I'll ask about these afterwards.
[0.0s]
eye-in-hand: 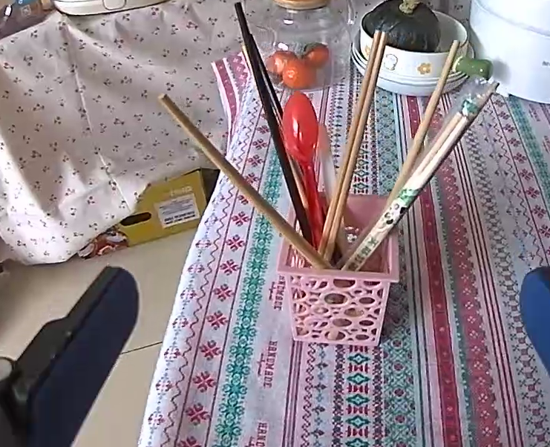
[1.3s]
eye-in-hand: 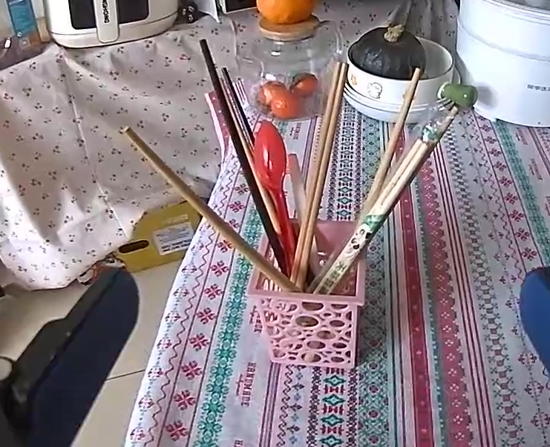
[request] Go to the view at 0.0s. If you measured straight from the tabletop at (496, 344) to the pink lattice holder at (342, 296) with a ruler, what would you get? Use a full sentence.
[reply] The pink lattice holder at (342, 296) lies at a distance from the tabletop at (496, 344) of about 146 millimeters.
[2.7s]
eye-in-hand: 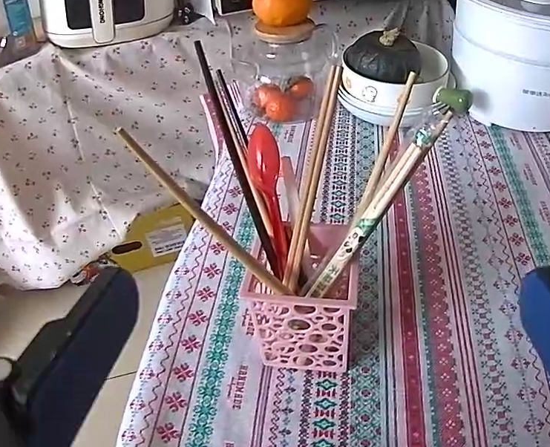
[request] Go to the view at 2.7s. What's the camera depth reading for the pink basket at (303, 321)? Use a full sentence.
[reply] The camera's distance to the pink basket at (303, 321) comes out to 320 millimeters.
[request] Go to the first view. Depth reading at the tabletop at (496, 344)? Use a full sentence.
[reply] Relative to the camera, the tabletop at (496, 344) sits at a depth of 336 millimeters.
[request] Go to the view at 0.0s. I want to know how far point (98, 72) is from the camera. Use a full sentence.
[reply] The camera's distance to point (98, 72) comes out to 659 millimeters.
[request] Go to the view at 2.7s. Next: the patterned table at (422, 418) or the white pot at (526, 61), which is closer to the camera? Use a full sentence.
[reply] The nearer to the camera, of the patterned table at (422, 418) and the white pot at (526, 61), is the patterned table.
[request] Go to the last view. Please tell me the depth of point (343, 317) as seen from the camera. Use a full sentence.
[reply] The camera sees point (343, 317) at a depth of 302 millimeters.
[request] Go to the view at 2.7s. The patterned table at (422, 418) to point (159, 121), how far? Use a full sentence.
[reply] The distance from the patterned table at (422, 418) to point (159, 121) is 624 millimeters.
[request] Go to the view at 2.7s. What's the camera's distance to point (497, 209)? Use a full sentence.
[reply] Seen from the camera, point (497, 209) lies at a depth of 471 millimeters.
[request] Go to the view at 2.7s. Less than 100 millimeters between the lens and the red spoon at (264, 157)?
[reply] No
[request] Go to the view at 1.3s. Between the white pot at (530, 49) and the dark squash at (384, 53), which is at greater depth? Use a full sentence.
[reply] Between the white pot at (530, 49) and the dark squash at (384, 53), the one lying at greater depth is the dark squash.
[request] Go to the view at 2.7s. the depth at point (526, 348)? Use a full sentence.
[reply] Seen from the camera, point (526, 348) lies at a depth of 344 millimeters.
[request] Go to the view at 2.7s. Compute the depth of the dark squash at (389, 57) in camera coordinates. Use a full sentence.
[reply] Seen from the camera, the dark squash at (389, 57) lies at a depth of 551 millimeters.
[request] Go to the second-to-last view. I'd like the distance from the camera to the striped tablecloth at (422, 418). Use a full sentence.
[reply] Measured from the camera, the striped tablecloth at (422, 418) is 316 millimeters away.
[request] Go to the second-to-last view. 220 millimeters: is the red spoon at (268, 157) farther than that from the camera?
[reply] Yes
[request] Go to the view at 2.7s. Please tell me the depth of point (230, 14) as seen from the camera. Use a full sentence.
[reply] In camera coordinates, point (230, 14) has a depth of 683 millimeters.
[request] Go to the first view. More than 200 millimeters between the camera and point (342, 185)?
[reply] Yes
